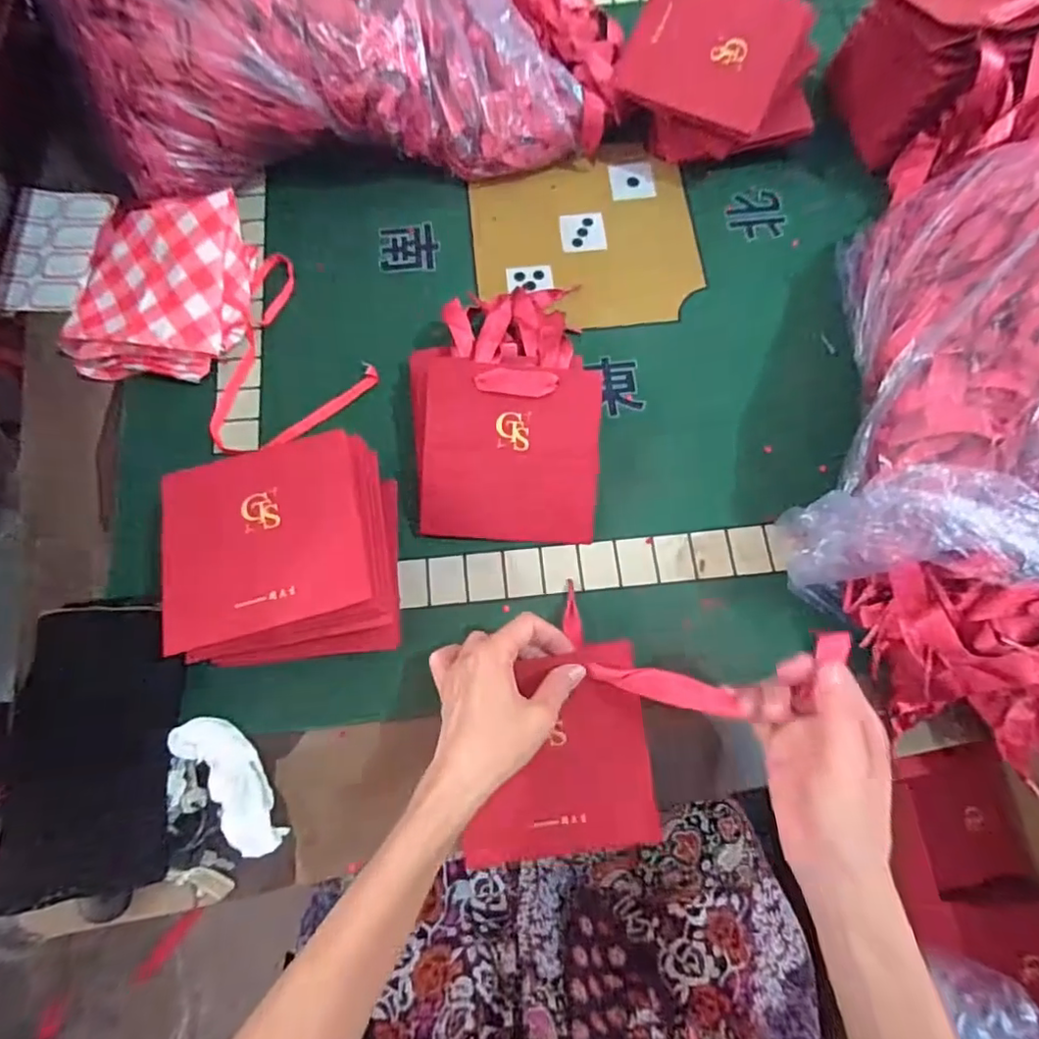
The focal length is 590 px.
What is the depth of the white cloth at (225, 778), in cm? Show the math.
Opposite edges: (229, 721), (229, 846)
Actual size ~ 9.0 cm
Size in pixels = 846 - 721 = 125 px
Depth = focal length * actual size / size in pixels = 590 * 9.0 / 125 = 42.5 cm
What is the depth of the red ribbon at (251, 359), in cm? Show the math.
Opposite edges: (281, 254), (221, 454)
Actual size ~ 18.8 cm
Size in pixels = sqrt((281 - 221)**2 + (454 - 254)**2) = 209 px
Depth = focal length * actual size / size in pixels = 590 * 18.8 / 209 = 53.1 cm
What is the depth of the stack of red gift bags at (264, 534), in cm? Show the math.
Opposite edges: (160, 561), (396, 561)
Actual size ~ 17.5 cm
Size in pixels = 396 - 160 = 236 px
Depth = focal length * actual size / size in pixels = 590 * 17.5 / 236 = 43.8 cm
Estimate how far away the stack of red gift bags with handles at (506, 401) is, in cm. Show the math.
Opposite edges: (508, 292), (508, 542)
Actual size ~ 20.8 cm
Size in pixels = 542 - 292 = 250 px
Depth = focal length * actual size / size in pixels = 590 * 20.8 / 250 = 49.1 cm
